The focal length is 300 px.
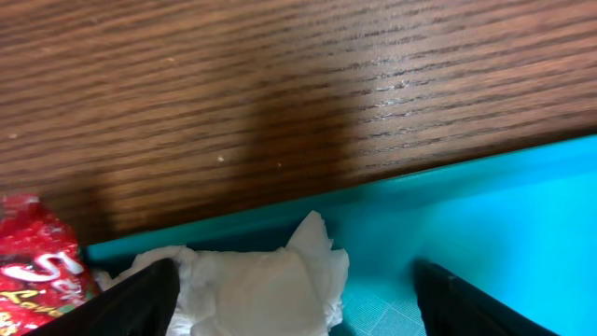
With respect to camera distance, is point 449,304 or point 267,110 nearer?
point 449,304

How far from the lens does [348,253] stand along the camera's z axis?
10.1 cm

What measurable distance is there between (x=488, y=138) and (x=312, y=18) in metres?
0.066

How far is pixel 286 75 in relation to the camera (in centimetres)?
9.6

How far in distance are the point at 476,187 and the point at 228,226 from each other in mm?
80

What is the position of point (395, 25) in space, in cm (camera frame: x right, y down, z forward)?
(2.9, -4.3, 9.1)

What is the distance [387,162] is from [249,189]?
4.7 cm

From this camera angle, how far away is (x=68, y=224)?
11.2 cm

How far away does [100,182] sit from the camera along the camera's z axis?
0.108m

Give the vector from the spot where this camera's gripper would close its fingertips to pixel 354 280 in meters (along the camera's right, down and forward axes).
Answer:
(0.019, 0.004, 0.007)

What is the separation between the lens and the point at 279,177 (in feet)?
0.334

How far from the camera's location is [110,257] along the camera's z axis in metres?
0.103

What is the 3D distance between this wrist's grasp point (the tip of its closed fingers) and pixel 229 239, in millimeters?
25

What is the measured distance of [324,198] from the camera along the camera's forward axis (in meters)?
0.098

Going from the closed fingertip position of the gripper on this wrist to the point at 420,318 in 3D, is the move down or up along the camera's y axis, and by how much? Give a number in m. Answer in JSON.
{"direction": "down", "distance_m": 0.017}

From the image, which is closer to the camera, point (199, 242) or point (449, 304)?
point (449, 304)

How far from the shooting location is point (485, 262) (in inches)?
3.83

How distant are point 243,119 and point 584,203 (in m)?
0.109

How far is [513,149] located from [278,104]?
0.075 m

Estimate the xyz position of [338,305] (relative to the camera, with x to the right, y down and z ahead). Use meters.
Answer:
(0.012, 0.041, 0.091)

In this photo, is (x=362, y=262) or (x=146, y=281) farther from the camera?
(x=362, y=262)

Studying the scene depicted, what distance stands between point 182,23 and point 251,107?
0.035 meters

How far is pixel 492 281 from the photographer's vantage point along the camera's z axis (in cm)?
9.8

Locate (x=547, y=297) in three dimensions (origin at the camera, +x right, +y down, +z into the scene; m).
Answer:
(0.080, 0.042, 0.097)

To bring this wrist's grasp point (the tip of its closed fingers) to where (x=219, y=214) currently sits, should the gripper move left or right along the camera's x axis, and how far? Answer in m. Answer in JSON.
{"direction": "left", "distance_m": 0.027}
